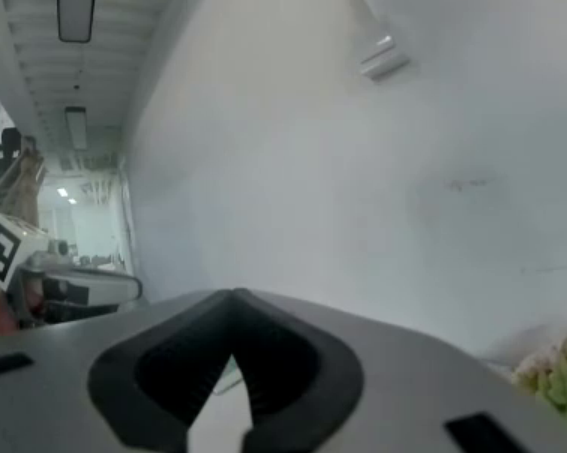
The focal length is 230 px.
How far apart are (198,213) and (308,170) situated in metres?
0.705

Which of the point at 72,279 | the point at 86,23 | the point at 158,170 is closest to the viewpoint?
the point at 72,279

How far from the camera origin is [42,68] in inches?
36.62

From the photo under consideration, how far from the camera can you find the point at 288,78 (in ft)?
1.674

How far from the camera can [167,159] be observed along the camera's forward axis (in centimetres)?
128.2

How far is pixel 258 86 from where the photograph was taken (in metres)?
0.588

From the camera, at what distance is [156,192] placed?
158.5 cm

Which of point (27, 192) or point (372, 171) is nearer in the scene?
point (372, 171)

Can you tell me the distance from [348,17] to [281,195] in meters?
0.474

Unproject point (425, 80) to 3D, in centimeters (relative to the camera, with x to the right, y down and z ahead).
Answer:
(26.1, -23.4, 32.2)

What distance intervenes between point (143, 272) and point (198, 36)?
298.2cm

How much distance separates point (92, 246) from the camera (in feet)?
12.662

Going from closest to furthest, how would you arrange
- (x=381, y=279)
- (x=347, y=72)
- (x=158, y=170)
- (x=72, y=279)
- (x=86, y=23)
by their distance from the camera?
(x=72, y=279)
(x=347, y=72)
(x=381, y=279)
(x=86, y=23)
(x=158, y=170)

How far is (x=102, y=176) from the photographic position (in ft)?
12.206

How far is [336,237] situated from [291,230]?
0.141 meters

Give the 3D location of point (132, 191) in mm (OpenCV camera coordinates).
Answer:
(-1933, -392, 2458)

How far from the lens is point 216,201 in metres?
0.908

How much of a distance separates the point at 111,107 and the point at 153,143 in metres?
1.512

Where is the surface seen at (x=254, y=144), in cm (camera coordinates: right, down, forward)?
(-8.6, -25.4, 66.5)

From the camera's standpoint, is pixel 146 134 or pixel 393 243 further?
pixel 146 134

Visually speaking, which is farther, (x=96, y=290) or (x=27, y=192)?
(x=27, y=192)

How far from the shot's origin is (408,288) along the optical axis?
1.465 feet

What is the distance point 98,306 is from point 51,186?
212.77 inches
